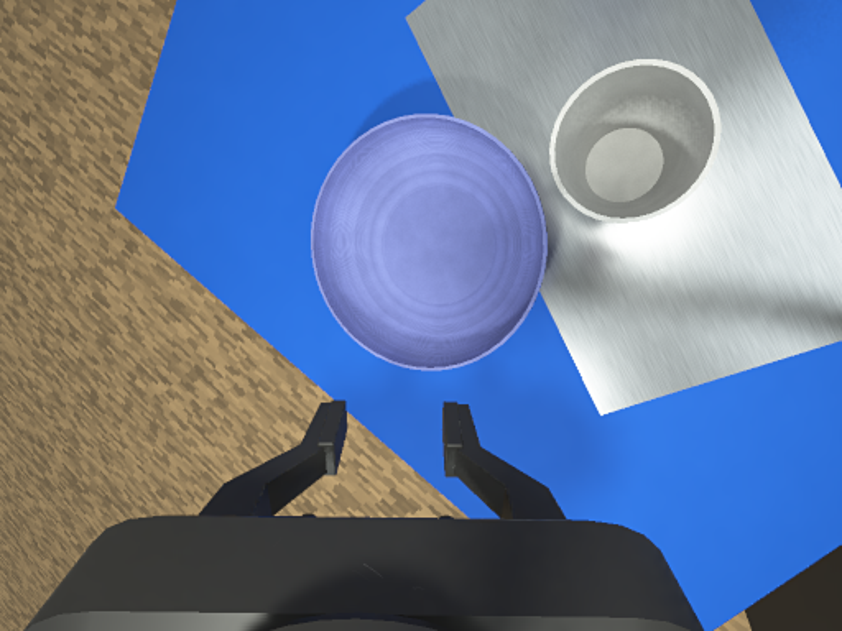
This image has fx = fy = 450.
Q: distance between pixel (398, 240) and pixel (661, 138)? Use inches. 9.3
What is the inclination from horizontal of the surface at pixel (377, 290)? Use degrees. 26
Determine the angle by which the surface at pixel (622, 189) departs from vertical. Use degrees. 90
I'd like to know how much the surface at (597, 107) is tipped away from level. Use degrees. 83
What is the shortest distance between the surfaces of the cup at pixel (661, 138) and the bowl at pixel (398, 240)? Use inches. 1.0
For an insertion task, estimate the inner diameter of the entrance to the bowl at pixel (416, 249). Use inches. 8.3
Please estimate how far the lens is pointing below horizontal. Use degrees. 65
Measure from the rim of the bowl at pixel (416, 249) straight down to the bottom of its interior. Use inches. 1.9
